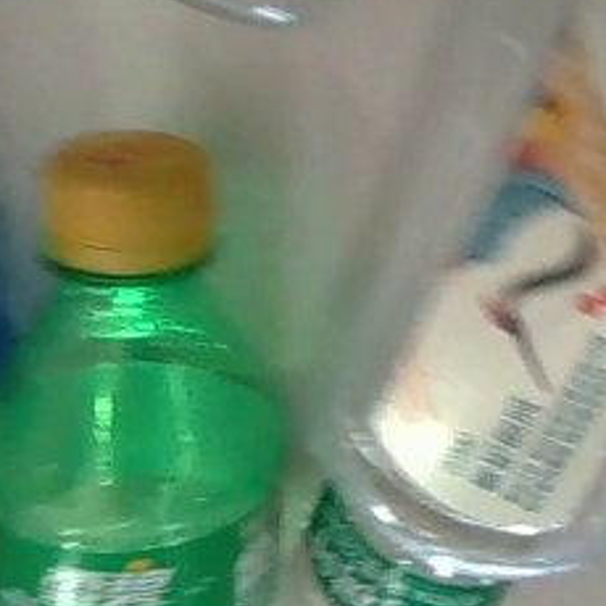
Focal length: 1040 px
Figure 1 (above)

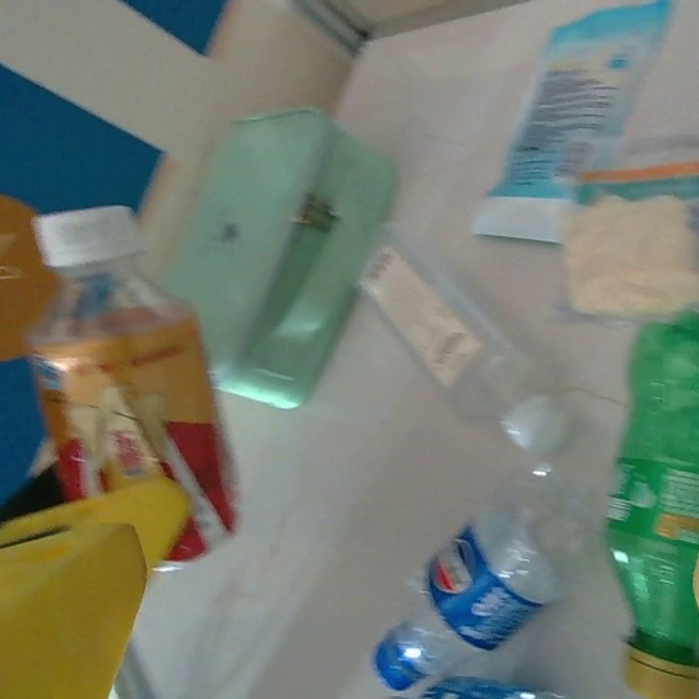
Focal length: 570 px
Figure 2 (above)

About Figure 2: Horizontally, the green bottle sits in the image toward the right.
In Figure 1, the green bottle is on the left.
